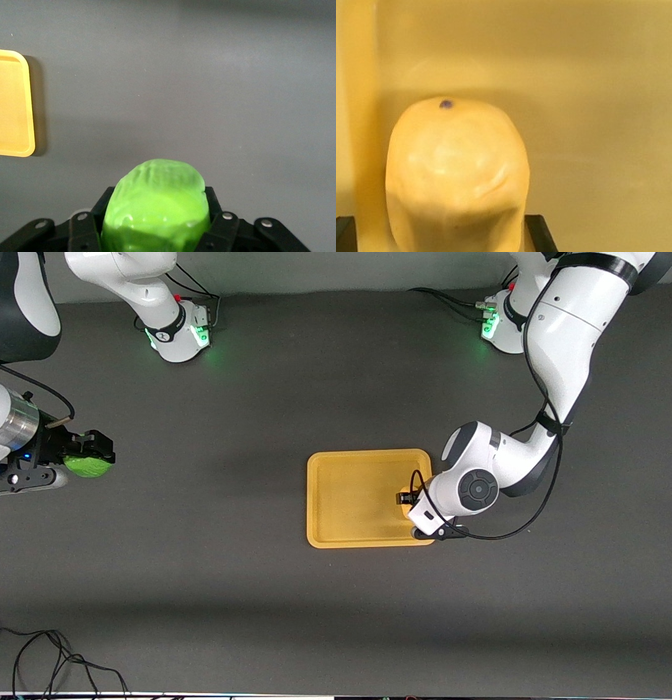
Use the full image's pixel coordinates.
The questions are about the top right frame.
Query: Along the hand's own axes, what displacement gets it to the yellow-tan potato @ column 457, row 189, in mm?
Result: Right 7 millimeters, up 30 millimeters, back 14 millimeters.
